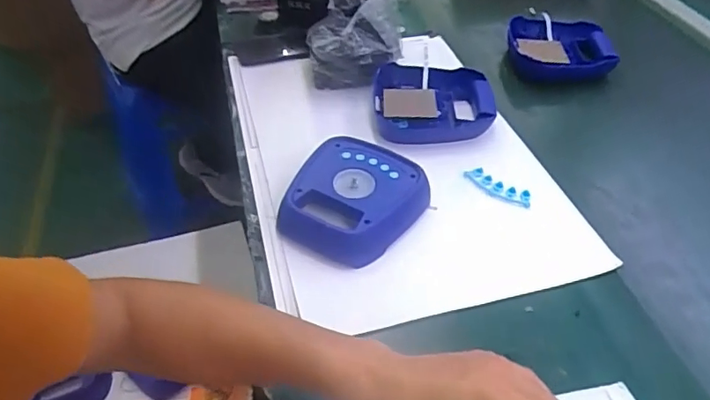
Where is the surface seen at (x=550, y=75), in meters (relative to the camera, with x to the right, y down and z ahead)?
(0.332, -0.211, 0.892)

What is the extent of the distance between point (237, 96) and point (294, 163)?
0.476ft

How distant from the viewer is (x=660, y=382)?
0.51 m

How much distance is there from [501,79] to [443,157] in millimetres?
254

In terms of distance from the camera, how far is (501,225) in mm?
677

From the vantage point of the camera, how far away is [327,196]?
0.64 metres

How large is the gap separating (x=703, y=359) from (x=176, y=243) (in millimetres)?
1013

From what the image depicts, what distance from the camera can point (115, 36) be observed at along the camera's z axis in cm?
113.9

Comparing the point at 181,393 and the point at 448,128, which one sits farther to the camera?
the point at 181,393

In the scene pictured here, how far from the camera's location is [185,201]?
59.55 inches

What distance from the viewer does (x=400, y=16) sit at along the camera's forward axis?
1095 millimetres

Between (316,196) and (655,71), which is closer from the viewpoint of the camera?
(316,196)

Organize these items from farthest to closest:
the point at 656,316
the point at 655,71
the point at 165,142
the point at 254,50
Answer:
the point at 165,142 → the point at 655,71 → the point at 254,50 → the point at 656,316

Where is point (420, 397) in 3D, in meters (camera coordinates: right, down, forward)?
(0.045, 0.137, 0.365)

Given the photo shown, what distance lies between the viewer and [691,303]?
584 mm

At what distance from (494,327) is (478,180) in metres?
0.22

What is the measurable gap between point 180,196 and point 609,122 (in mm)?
1130

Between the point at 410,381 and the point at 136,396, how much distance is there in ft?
2.33

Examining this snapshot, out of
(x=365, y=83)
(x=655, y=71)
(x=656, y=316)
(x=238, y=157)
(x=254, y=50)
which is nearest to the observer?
(x=656, y=316)

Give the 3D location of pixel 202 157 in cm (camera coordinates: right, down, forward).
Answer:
(-41.7, -11.6, 143.4)

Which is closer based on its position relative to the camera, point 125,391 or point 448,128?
point 448,128

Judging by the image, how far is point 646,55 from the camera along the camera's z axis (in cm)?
116.6

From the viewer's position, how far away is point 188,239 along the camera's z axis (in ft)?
3.92
